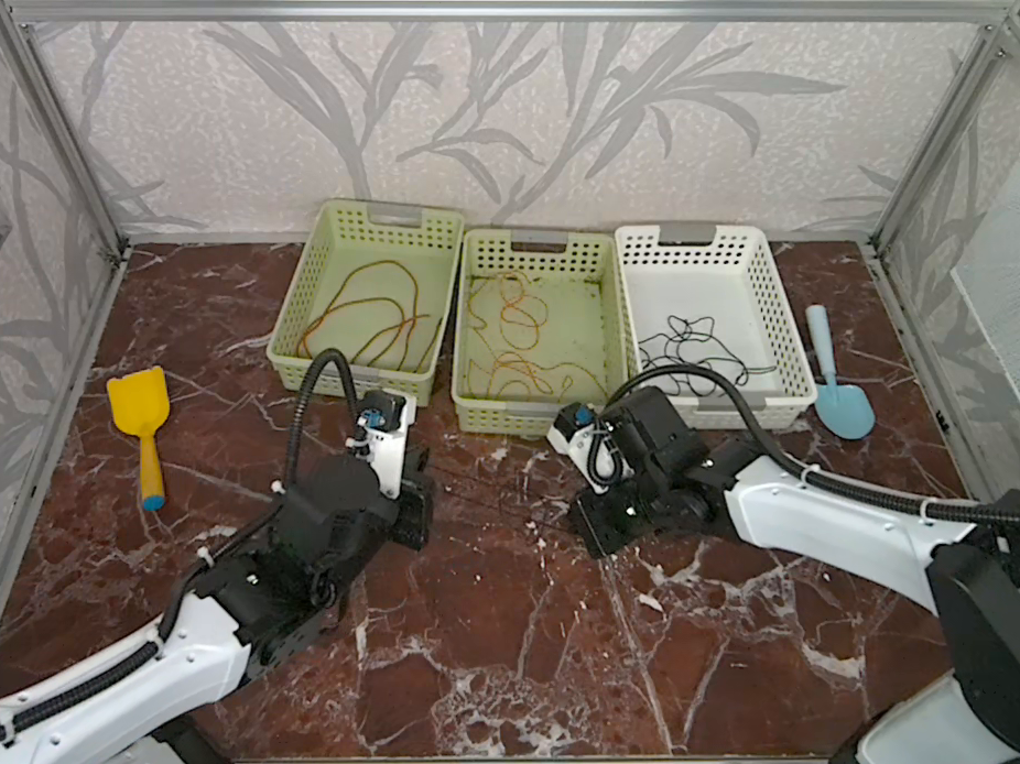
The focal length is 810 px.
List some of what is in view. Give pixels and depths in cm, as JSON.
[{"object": "thick red cable", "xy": [303, 345], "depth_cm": 109.6}, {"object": "orange cable", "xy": [509, 316], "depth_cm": 114.1}, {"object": "yellow plastic scoop", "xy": [141, 400], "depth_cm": 104.2}]
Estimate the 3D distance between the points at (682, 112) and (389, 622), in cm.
75.8
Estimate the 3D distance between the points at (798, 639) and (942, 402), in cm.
44.0
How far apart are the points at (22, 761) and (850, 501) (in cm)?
53.2
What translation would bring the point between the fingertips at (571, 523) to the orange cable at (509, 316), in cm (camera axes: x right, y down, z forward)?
-5.5, -22.9, 23.9
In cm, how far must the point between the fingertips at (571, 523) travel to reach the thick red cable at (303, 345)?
43.2
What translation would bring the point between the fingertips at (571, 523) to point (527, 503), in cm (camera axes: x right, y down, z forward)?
-4.4, -0.7, 6.4
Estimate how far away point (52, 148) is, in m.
1.09
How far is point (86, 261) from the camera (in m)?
1.22
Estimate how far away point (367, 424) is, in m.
0.68
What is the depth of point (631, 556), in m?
0.92
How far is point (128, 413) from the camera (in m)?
1.02
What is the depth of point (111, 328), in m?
1.14
